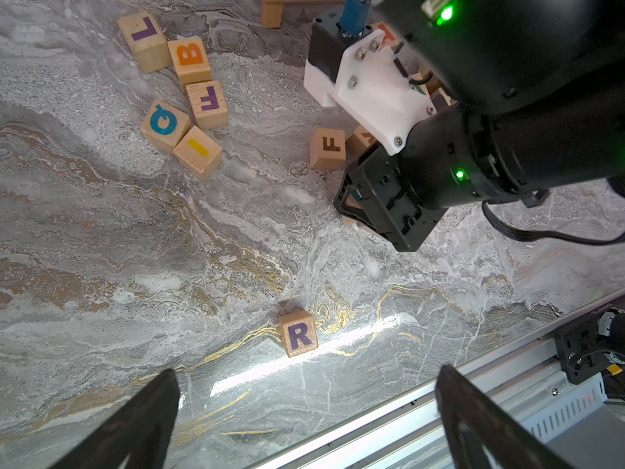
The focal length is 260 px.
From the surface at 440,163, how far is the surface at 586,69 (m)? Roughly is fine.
My estimate is 0.07 metres.
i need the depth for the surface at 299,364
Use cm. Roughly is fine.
Its depth is about 27 centimetres.
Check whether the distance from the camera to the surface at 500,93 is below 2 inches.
no
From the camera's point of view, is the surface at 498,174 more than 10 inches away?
no
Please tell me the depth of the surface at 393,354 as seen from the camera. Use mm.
300 millimetres, roughly.
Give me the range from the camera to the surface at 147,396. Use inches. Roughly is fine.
Approximately 3 inches.
